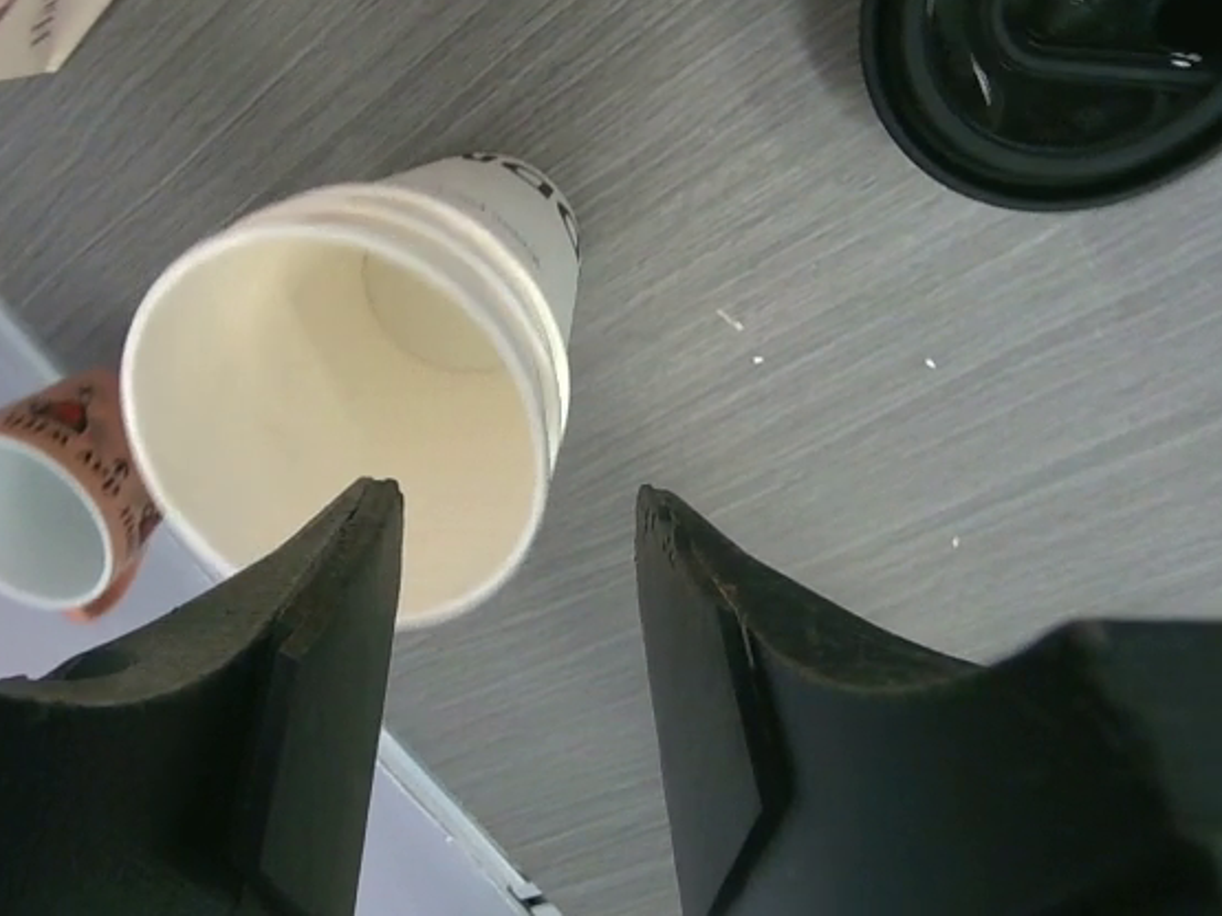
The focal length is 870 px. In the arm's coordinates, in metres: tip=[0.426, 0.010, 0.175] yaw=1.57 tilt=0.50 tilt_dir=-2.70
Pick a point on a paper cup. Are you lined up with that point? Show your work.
Paper cup: pixel (247, 344)
Spot straight below the gripper: (550, 422)
Offset right in the picture ≈ -0.075 m
Offset up in the picture ≈ 0.004 m
Picture right, in the arm's axes = (cos(yaw), sin(yaw)) = (cos(1.57), sin(1.57)) = (0.001, 1.000)
Picture up, in the arm's axes = (-sin(yaw), cos(yaw)) = (-1.000, 0.001)
Move = offset right * picture right + offset up * picture up = -0.075 * (0.001, 1.000) + 0.004 * (-1.000, 0.001) = (-0.004, -0.075) m
Goal = tip + move = (0.426, 0.010) + (-0.004, -0.075) = (0.422, -0.065) m
Distance to move = sqrt((-0.004)^2 + (-0.075)^2) = 0.075 m
Lined up (within 0.02 m)? 0.075 >= 0.02, so no
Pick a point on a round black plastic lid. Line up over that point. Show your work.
Round black plastic lid: pixel (1049, 23)
Spot straight below the gripper: (550, 422)
Offset right in the picture ≈ 0.095 m
Offset up in the picture ≈ 0.075 m
Picture right, in the arm's axes = (cos(yaw), sin(yaw)) = (cos(1.57), sin(1.57)) = (0.001, 1.000)
Picture up, in the arm's axes = (-sin(yaw), cos(yaw)) = (-1.000, 0.001)
Move = offset right * picture right + offset up * picture up = 0.095 * (0.001, 1.000) + 0.075 * (-1.000, 0.001) = (-0.075, 0.095) m
Goal = tip + move = (0.426, 0.010) + (-0.075, 0.095) = (0.351, 0.105) m
Distance to move = sqrt((-0.075)^2 + 0.095^2) = 0.121 m
Already lined up (within 0.02 m)? 0.121 >= 0.02, so no
